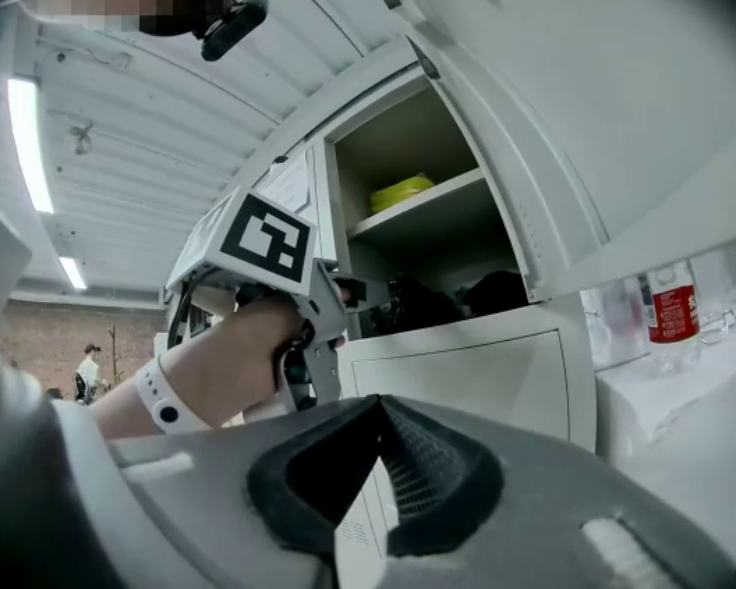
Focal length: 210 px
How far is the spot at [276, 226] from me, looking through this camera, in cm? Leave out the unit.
12.8

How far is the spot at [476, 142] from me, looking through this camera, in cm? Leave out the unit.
21.6

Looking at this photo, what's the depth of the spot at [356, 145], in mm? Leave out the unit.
404

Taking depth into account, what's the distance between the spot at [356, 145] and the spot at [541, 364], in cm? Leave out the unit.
50.1

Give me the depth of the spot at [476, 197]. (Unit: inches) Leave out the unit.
12.0

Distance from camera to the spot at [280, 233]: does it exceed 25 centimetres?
no

